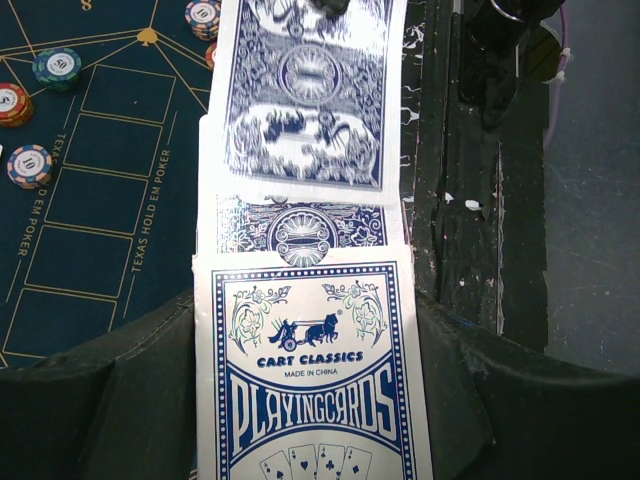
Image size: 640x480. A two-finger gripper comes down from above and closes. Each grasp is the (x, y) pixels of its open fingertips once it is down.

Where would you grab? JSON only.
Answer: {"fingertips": [[35, 99], [91, 52]]}

